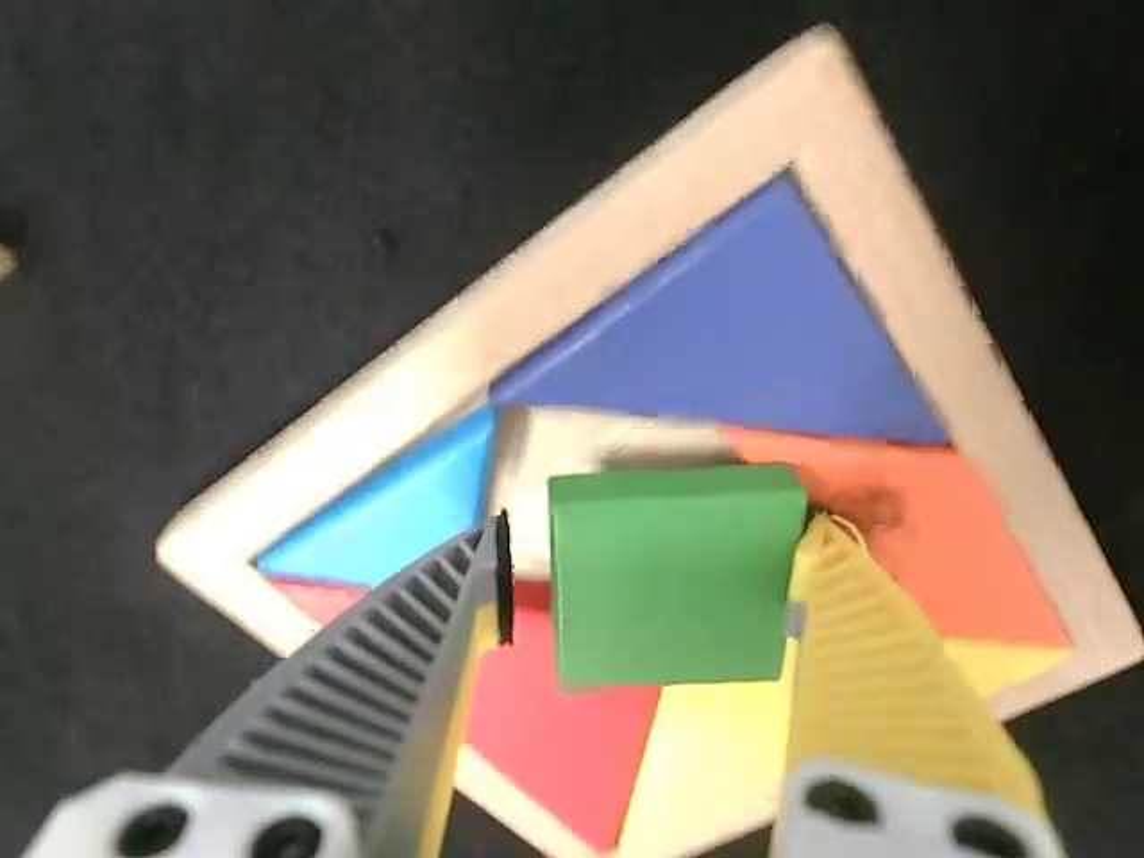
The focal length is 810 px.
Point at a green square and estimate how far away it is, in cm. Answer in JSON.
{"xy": [672, 562], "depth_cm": 12.2}
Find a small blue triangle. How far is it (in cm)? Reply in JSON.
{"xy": [422, 499], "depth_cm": 12.2}
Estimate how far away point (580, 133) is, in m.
0.105
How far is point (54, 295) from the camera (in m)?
0.116
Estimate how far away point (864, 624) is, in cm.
10.2
